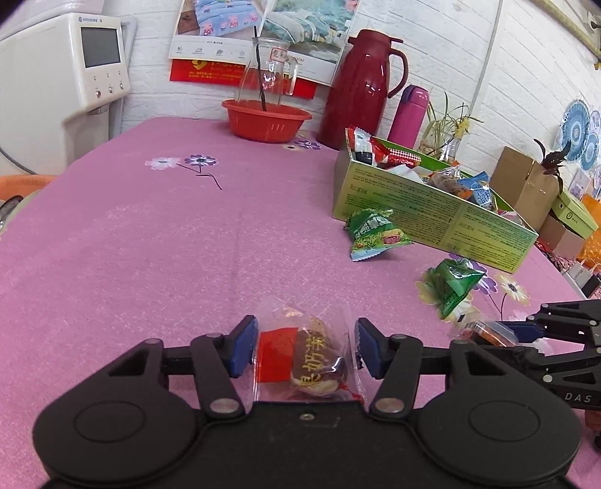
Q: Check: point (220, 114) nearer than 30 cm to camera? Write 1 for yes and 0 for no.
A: 0
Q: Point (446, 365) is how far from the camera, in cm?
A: about 8.5 cm
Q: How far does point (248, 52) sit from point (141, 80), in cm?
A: about 27.3 cm
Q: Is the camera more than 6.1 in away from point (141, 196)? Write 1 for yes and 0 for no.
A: 1
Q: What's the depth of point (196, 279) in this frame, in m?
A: about 0.184 m
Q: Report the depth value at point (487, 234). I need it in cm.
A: about 28.7 cm
